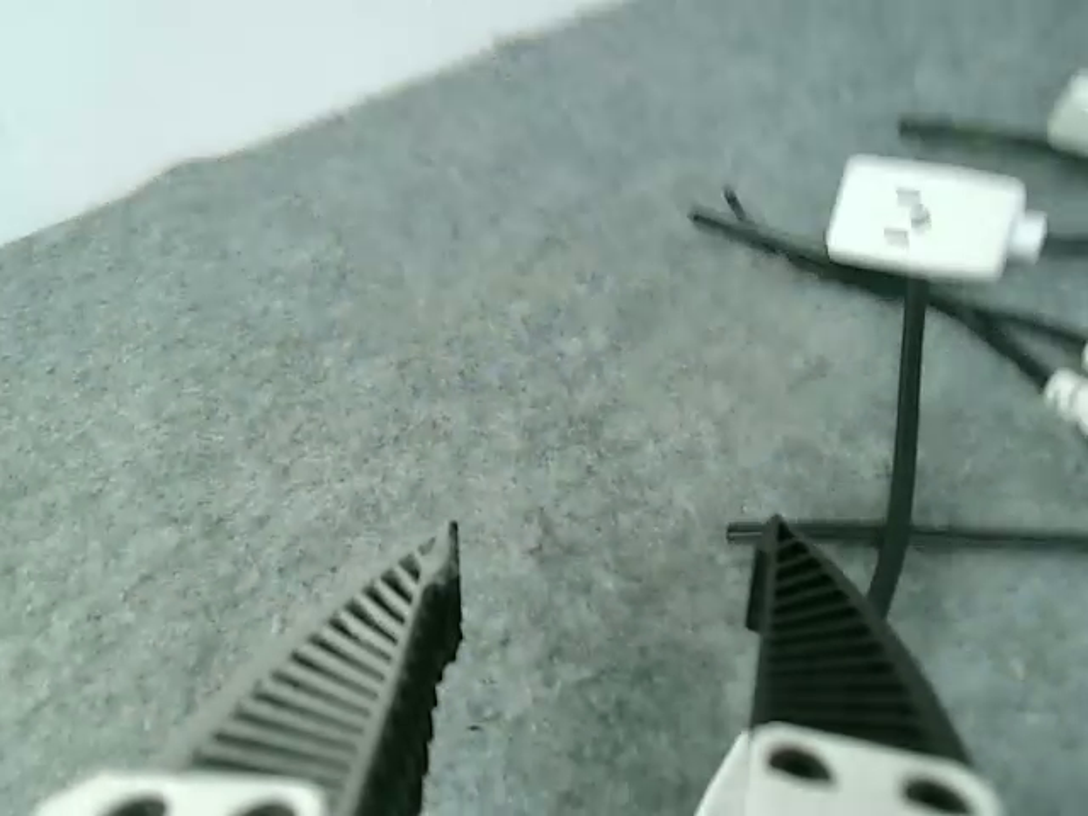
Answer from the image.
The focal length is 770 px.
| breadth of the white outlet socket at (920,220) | 3.3 centimetres |
